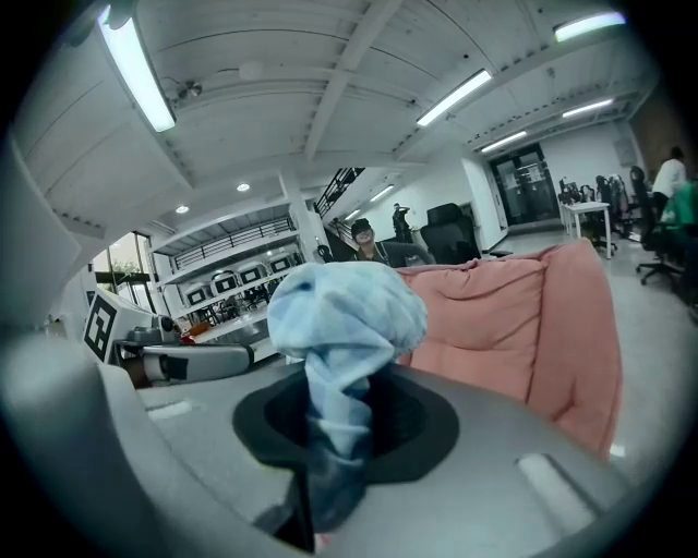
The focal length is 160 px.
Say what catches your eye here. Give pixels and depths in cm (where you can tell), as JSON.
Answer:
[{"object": "seat", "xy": [513, 317]}, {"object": "cloth", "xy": [334, 359], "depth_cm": 7.3}]

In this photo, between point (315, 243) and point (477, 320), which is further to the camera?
point (315, 243)

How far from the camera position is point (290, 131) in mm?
1846

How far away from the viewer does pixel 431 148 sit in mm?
3214

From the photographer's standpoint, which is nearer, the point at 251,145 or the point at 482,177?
the point at 251,145

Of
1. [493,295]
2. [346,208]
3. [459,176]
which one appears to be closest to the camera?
[493,295]

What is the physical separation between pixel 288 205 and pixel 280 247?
2.120ft

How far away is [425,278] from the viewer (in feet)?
1.619

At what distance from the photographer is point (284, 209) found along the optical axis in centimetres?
222.7

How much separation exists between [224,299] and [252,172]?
1991 mm

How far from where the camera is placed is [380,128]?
2.294 m

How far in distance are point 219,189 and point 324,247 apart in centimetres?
197.2

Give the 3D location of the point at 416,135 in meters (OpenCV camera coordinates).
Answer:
(1.373, -2.965, 2.604)

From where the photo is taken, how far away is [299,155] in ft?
7.971

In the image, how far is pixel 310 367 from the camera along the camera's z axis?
0.244 ft

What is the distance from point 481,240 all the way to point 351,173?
4.167 metres

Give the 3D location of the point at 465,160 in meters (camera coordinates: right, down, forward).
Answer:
(2.865, -2.948, 3.041)

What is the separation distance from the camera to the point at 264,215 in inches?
82.91
